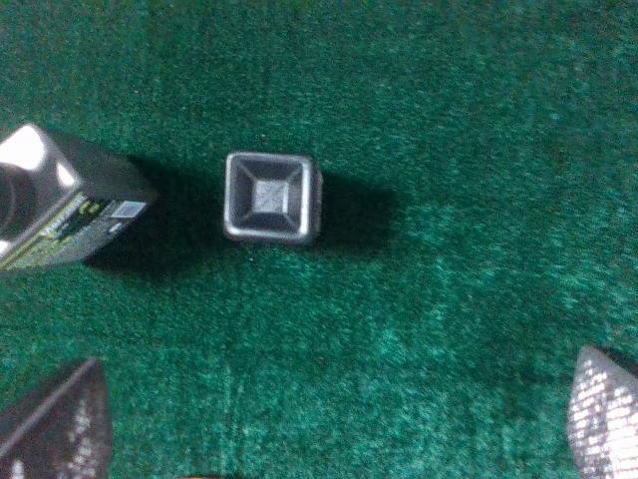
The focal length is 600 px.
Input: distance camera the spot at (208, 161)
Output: Along the camera's viewing axis, the spot at (208, 161) is 34.7 cm out.
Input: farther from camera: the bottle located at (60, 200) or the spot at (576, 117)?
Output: Measured from the camera, the farther of the bottle located at (60, 200) and the spot at (576, 117) is the spot at (576, 117).
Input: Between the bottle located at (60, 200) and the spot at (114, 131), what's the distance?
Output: Between the bottle located at (60, 200) and the spot at (114, 131), the distance is 11.3 cm.
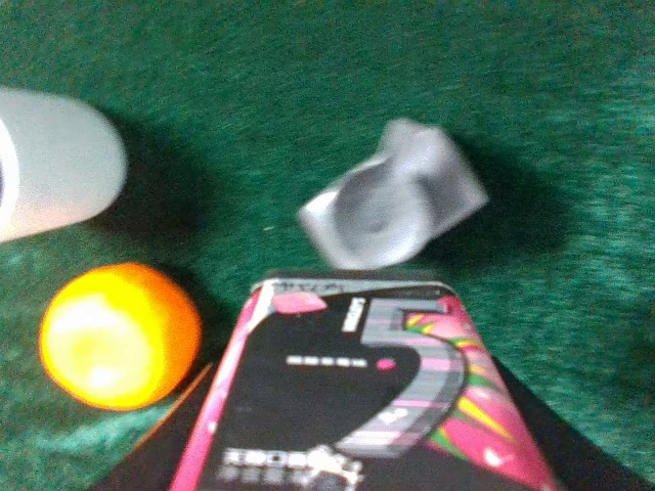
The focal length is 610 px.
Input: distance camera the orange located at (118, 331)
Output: Along the camera's viewing axis, the orange located at (118, 331) is 30.2 cm out.
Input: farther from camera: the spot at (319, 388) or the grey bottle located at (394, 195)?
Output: Measured from the camera, the farther of the spot at (319, 388) and the grey bottle located at (394, 195) is the grey bottle located at (394, 195).
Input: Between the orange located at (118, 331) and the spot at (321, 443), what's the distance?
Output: Between the orange located at (118, 331) and the spot at (321, 443), the distance is 24.5 cm.
